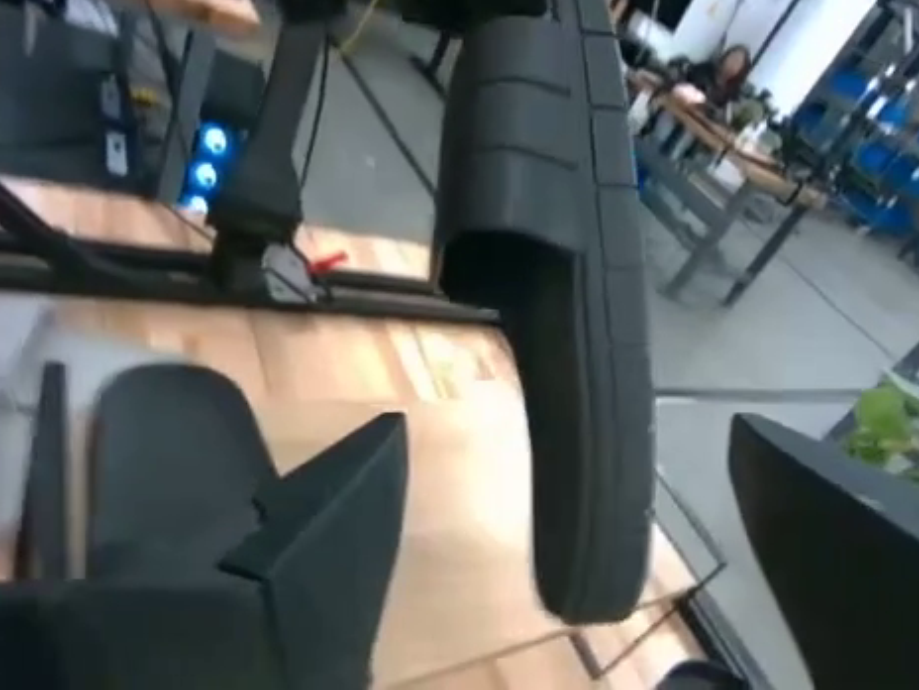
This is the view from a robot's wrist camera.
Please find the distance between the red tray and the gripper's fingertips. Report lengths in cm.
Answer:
not in frame
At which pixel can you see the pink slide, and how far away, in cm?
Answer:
no pink slide visible
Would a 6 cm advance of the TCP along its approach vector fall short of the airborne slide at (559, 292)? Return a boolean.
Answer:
true
